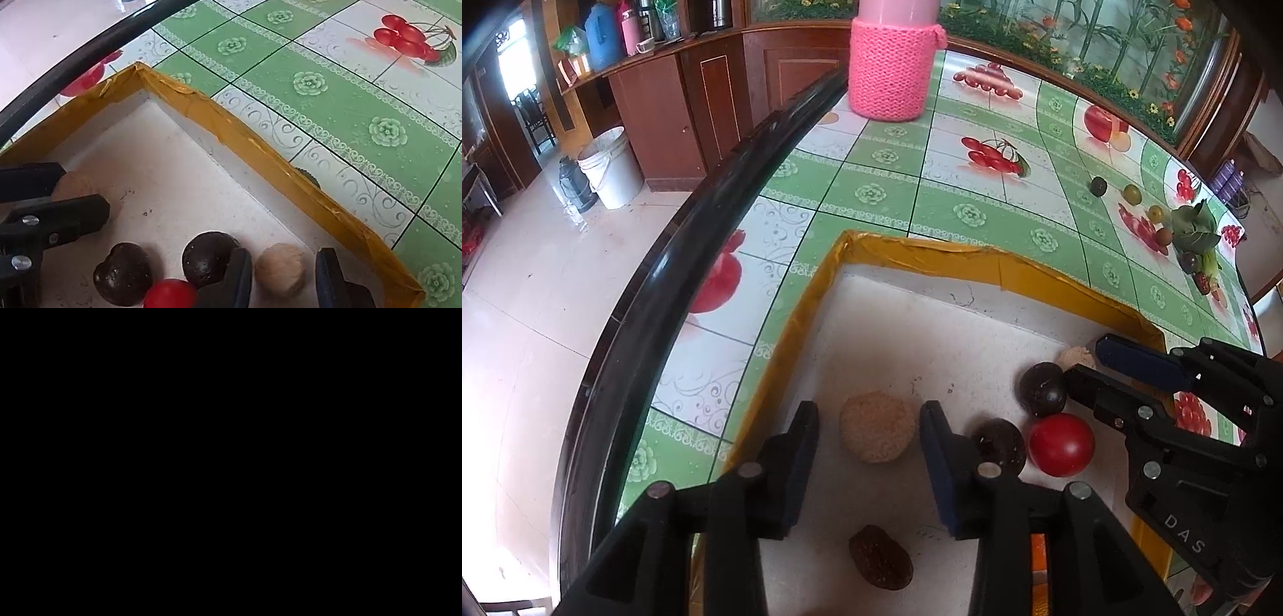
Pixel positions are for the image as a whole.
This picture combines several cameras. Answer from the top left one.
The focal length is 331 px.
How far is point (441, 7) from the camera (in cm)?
26.4
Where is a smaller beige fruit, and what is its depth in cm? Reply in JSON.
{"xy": [281, 271], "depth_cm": 12.8}
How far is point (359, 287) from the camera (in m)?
0.097
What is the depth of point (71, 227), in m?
0.116
